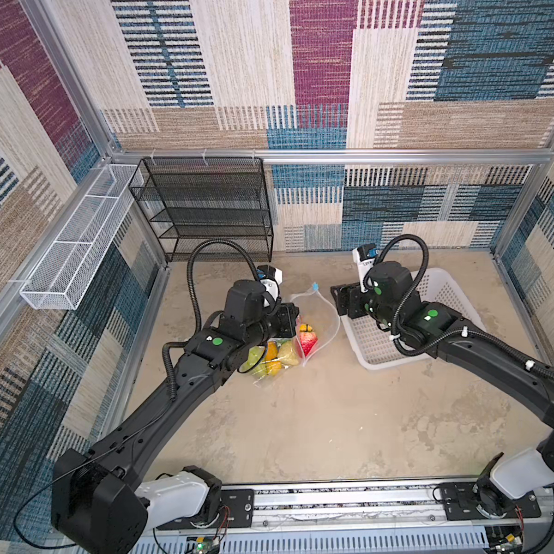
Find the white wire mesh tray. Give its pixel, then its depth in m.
(62, 279), 0.718 m
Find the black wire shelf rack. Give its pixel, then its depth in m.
(180, 199), 1.084 m
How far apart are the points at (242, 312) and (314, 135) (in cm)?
59.1
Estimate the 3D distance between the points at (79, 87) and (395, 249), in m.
1.001
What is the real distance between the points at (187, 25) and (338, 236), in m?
0.698
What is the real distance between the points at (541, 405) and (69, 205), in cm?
98.0
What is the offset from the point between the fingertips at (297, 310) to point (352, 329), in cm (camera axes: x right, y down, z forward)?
13.5, 5.8, 13.3
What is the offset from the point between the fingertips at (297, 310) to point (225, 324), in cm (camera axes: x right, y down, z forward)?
-11.0, 1.0, -19.9
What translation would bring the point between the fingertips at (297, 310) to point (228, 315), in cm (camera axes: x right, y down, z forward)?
-10.3, -0.6, -20.4
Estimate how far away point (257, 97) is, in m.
0.850
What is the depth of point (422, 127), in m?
0.924
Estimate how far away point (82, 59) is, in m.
0.780
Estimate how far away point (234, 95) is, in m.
0.844
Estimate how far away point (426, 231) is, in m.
1.211
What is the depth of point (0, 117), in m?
0.630
